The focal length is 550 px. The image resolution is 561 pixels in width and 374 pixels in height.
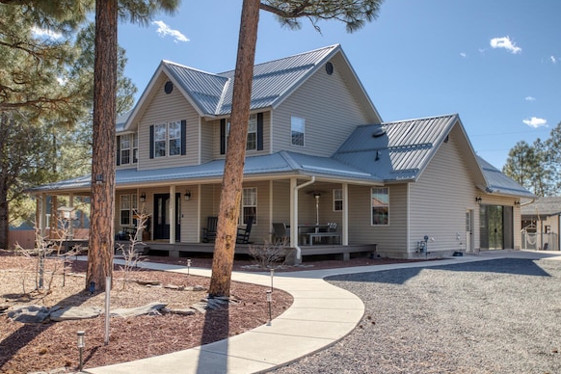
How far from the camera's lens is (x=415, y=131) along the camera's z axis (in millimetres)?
20516

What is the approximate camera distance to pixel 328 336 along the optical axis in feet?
21.6

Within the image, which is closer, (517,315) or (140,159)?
(517,315)

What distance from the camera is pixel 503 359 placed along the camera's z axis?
5695 millimetres

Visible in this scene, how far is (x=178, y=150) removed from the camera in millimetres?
21086

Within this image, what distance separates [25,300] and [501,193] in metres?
20.8

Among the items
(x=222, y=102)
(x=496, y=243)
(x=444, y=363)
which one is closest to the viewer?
(x=444, y=363)

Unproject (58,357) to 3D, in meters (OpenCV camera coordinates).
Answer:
(-2.19, 1.68, 5.45)

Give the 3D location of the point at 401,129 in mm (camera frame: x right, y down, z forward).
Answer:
(4646, -2202, 21268)

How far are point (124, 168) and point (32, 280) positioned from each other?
47.6ft

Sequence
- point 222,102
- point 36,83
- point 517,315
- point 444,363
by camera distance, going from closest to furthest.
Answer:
point 444,363, point 517,315, point 36,83, point 222,102

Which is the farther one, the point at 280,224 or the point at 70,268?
the point at 280,224

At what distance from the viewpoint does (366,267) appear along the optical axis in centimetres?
1563

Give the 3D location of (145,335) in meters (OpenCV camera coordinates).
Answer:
(-1.56, 1.72, 6.37)

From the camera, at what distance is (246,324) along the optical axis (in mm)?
7340

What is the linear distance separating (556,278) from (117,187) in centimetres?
1486

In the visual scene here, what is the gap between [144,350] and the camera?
5.83 metres

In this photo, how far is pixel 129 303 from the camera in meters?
8.20

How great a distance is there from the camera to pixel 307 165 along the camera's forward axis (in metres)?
17.3

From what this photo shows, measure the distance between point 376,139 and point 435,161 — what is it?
2.50m

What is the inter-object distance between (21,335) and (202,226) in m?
13.8

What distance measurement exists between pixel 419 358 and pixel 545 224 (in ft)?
110

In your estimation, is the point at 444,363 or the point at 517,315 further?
the point at 517,315
